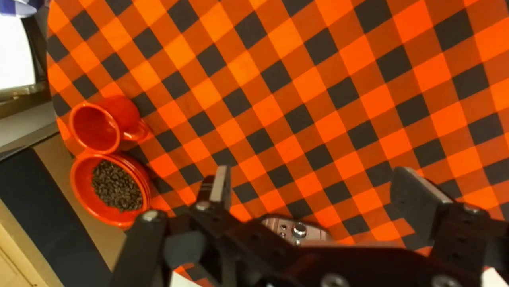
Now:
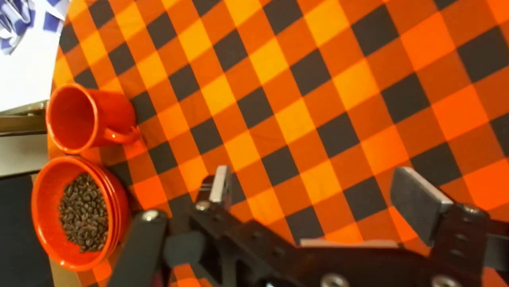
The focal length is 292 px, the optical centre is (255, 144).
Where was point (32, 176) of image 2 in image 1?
[33, 149]
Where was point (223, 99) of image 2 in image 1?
[211, 97]
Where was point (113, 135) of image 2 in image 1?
[130, 136]
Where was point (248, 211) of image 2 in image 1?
[240, 172]
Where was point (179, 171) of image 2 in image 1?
[184, 149]
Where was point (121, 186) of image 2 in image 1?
[140, 164]
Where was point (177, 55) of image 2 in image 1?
[166, 64]
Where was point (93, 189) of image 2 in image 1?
[118, 170]
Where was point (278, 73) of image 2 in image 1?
[254, 77]
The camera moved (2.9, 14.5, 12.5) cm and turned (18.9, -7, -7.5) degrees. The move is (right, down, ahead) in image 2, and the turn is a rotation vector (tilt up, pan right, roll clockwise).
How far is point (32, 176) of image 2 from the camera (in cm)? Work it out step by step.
Match in image 1: (33, 149)
Lens distortion: small
Corrected for the turn = (33, 149) rotated by (-18.9, 7, 7.5) degrees = (72, 218)
Parallax in y = 218 - 176 = 42 px
Pixels from centre = 218 - 144 = 74 px
Depth = (focal length × move down - pixels from centre × move ahead) / parallax = (292 × 14.5 - 74 × 12.5) / 42 = (4234 - 925) / 42 = 3309 / 42 = 78.8 cm
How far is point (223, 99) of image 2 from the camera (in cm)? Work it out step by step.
Match in image 1: (211, 97)
Lens distortion: small
Corrected for the turn = (211, 97) rotated by (-18.9, 7, 7.5) degrees = (247, 191)
Parallax in y = 191 - 99 = 92 px
Pixels from centre = 191 - 144 = 47 px
Depth = (focal length × move down - pixels from centre × move ahead) / parallax = (292 × 14.5 - 47 × 12.5) / 92 = (4234 - 587.5) / 92 = 3646.5 / 92 = 39.6 cm
